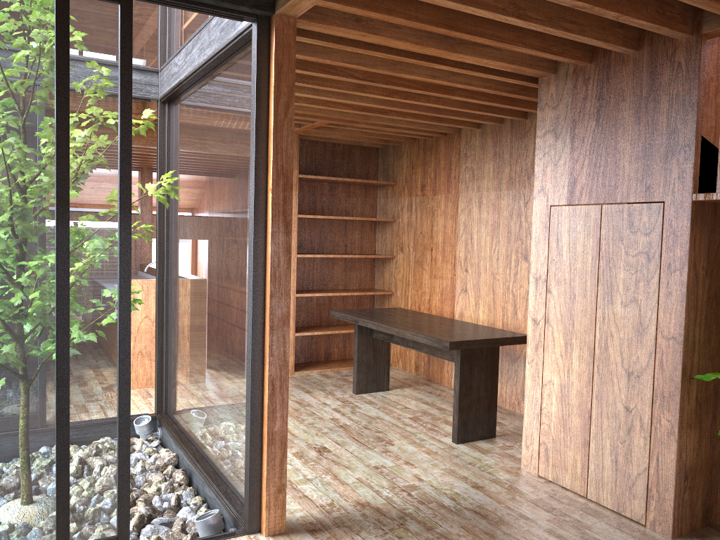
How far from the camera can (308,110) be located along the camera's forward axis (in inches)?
189

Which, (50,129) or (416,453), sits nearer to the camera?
(50,129)

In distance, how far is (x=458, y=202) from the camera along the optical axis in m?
5.57

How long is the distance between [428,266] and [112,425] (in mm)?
3871

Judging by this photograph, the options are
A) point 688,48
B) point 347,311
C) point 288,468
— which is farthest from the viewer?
point 347,311

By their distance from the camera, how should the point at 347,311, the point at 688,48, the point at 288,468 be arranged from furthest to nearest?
the point at 347,311, the point at 288,468, the point at 688,48

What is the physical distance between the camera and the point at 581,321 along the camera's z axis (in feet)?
10.9

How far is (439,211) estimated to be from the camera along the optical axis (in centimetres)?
582

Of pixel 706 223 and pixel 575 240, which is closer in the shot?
pixel 706 223

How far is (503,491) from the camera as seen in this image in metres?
3.38

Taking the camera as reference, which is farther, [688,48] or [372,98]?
[372,98]

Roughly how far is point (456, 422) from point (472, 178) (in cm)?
224

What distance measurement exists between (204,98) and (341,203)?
301 cm

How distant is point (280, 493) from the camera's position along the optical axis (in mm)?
2815

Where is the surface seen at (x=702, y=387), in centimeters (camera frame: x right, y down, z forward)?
(156, 53, 293)

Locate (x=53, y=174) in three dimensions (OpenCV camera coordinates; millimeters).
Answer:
(-1172, -365, 2304)

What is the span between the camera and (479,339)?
402 centimetres

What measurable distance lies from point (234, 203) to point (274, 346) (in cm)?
85

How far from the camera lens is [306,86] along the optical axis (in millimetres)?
3939

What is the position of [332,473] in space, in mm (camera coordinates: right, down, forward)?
(-217, 1142, 3561)

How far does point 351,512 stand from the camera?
10.1ft

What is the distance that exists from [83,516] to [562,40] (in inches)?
122

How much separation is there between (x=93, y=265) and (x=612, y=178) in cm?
246
